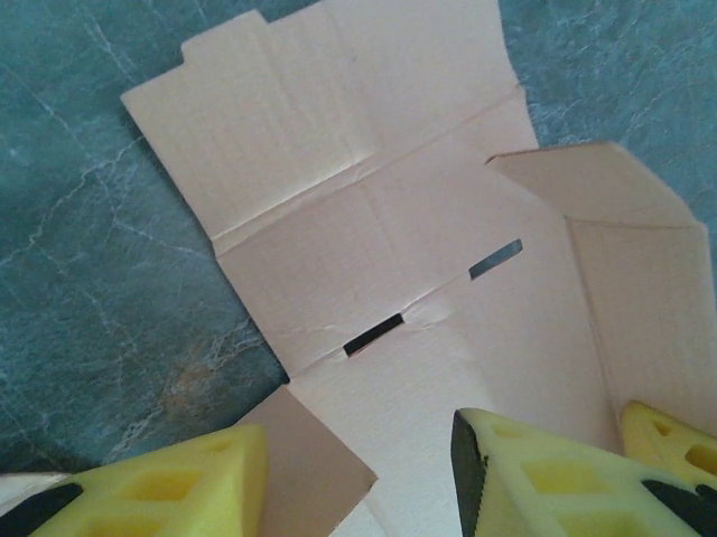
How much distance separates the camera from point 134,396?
0.355ft

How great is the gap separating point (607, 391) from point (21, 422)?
7.52 inches

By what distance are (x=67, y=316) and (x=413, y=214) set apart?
9.3 cm

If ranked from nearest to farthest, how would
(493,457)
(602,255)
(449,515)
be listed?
(493,457), (602,255), (449,515)

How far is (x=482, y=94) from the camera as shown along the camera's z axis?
132 mm

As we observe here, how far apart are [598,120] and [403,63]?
12.6cm

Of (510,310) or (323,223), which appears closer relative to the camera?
(323,223)

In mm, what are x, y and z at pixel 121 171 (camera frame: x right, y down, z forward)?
(-54, -23, 102)

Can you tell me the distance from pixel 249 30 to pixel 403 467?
0.14 m

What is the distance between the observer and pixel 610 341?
15.9 cm

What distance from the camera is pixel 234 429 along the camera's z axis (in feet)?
0.27

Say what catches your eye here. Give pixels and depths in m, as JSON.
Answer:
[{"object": "paper box", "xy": [382, 213], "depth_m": 0.129}]

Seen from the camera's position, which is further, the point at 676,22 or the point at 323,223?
the point at 676,22

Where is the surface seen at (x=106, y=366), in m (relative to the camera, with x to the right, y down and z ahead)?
(-0.059, 0.023, 0.104)

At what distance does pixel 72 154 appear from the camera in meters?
0.10

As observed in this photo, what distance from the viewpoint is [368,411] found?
0.454ft

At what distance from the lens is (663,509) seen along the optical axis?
5.7 cm

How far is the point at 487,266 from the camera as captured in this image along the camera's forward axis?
144 mm
